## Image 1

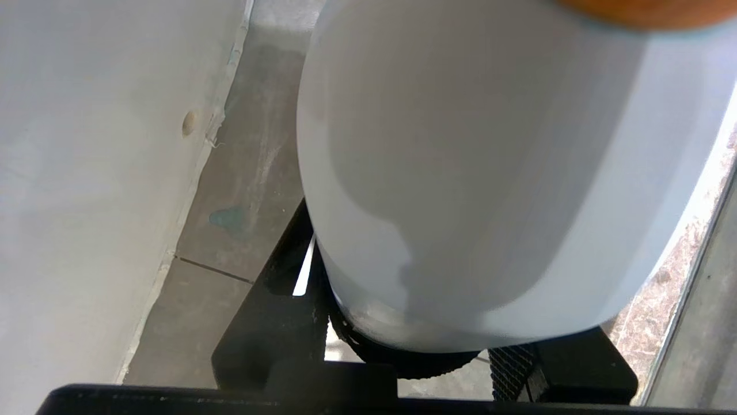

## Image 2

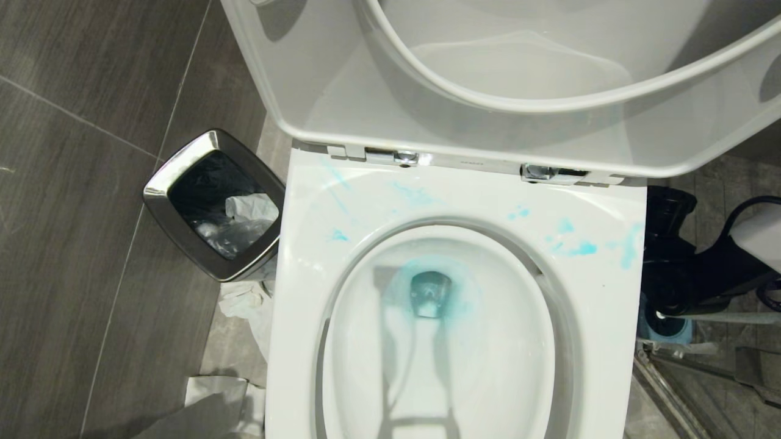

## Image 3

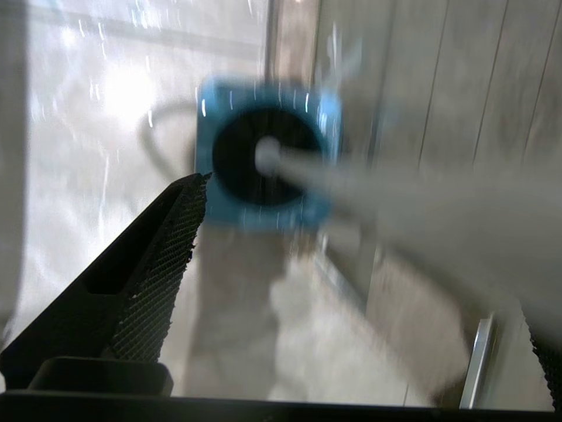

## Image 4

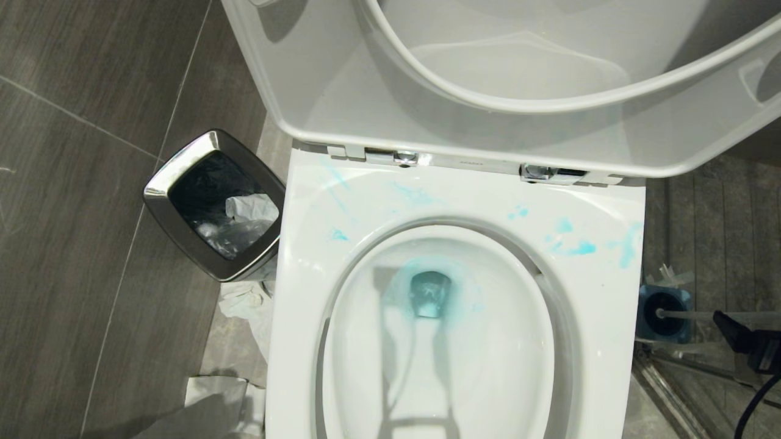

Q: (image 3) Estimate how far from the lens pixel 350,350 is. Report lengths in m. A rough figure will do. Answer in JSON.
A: {"value_m": 0.51}
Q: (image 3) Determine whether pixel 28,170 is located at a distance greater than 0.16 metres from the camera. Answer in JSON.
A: {"value": true}
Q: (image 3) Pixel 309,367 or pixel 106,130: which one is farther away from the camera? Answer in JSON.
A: {"value": "pixel 309,367"}
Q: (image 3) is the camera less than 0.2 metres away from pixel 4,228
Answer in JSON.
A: {"value": false}
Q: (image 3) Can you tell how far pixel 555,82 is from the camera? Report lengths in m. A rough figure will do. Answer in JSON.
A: {"value_m": 0.45}
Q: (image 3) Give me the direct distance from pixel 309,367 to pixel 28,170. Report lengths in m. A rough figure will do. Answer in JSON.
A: {"value_m": 0.40}
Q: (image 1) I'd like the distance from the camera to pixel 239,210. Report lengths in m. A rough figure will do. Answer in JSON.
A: {"value_m": 0.27}
